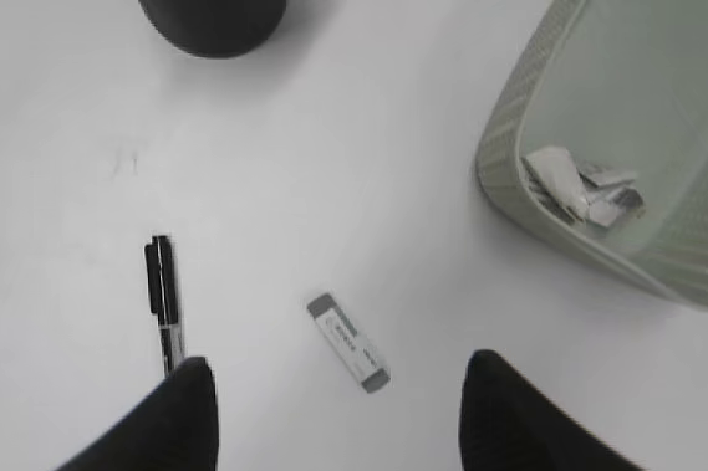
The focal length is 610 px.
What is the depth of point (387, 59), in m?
0.329
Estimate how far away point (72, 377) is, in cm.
32.6
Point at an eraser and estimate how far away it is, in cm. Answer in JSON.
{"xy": [351, 344], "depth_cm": 33.2}
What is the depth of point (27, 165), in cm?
31.3
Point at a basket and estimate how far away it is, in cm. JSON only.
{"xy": [625, 83], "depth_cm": 34.4}
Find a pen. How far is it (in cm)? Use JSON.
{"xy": [163, 295], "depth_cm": 31.9}
